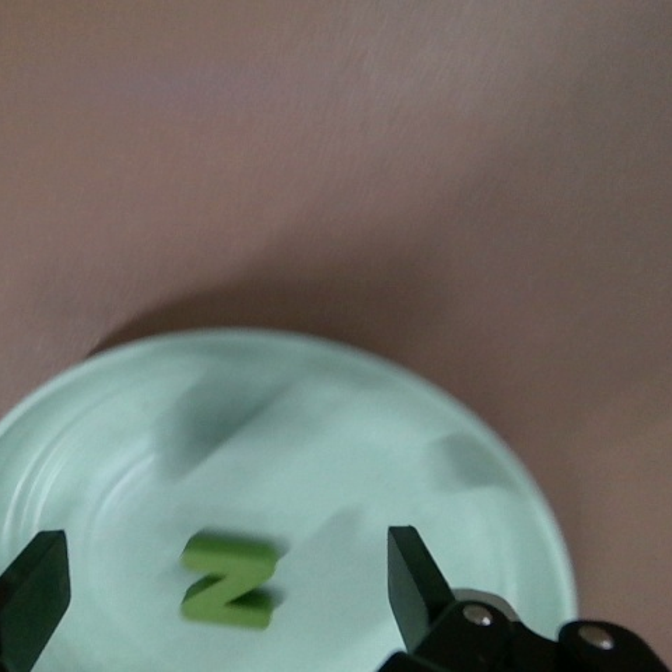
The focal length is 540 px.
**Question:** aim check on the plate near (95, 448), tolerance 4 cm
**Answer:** No

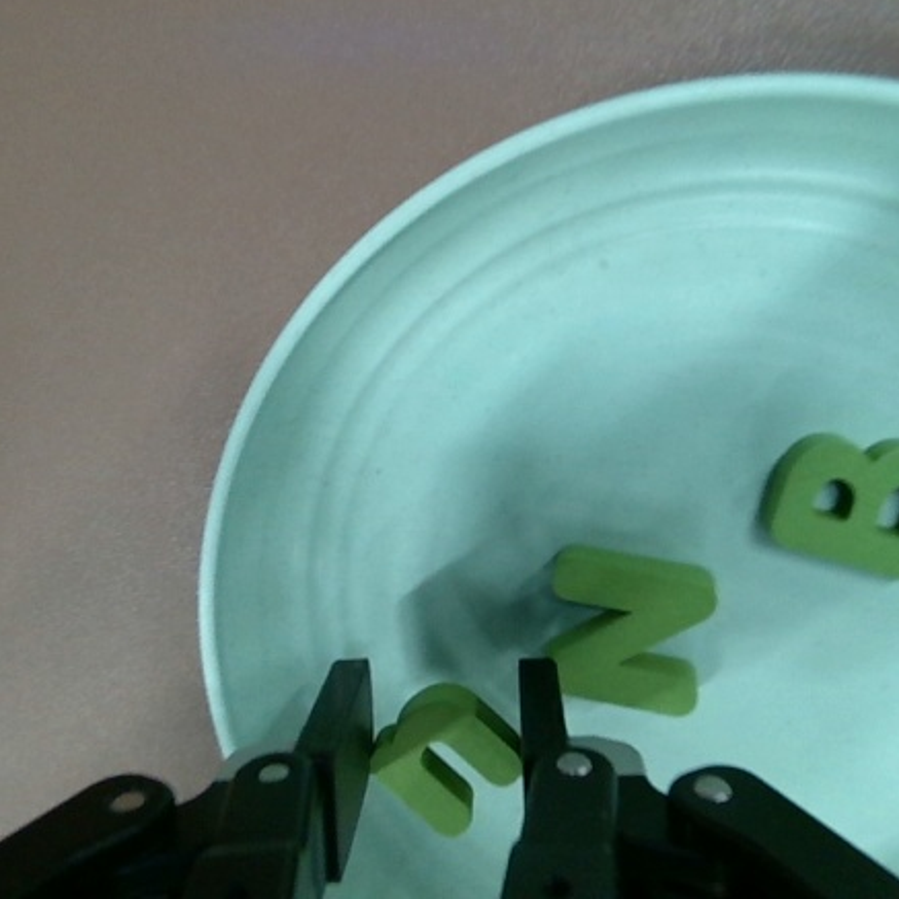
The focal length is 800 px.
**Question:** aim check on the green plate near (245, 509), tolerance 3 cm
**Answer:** No

